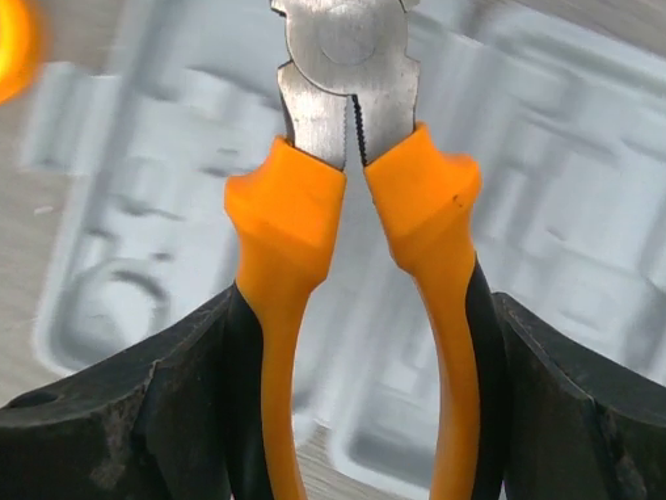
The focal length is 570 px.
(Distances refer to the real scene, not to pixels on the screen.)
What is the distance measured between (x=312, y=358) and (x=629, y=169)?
15.6 cm

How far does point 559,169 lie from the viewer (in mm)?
223

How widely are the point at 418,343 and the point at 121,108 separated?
157 mm

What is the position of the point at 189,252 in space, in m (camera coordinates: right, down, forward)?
(-0.060, 0.001, 0.247)

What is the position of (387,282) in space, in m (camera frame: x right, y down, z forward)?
(0.023, 0.014, 0.237)

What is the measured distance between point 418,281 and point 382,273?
13.5 cm

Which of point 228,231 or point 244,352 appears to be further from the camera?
point 228,231

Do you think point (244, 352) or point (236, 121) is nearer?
point (244, 352)

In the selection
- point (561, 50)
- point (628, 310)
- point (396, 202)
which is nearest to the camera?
point (396, 202)

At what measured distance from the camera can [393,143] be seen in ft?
0.320

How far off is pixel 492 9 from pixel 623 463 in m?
0.210

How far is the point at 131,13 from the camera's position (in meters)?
0.245

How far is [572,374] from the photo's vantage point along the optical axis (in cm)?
8.7

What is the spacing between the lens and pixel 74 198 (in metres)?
0.244

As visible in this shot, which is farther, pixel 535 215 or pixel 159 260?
pixel 159 260

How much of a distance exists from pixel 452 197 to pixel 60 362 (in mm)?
216

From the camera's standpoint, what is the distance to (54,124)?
223 millimetres

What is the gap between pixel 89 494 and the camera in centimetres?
6.8

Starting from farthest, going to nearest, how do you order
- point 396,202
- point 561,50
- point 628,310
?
1. point 628,310
2. point 561,50
3. point 396,202

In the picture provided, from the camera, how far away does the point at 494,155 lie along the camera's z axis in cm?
22.5

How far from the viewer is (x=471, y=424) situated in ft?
0.348

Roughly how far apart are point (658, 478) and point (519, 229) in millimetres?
176

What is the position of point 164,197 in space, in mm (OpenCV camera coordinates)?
(-70, -22, 244)
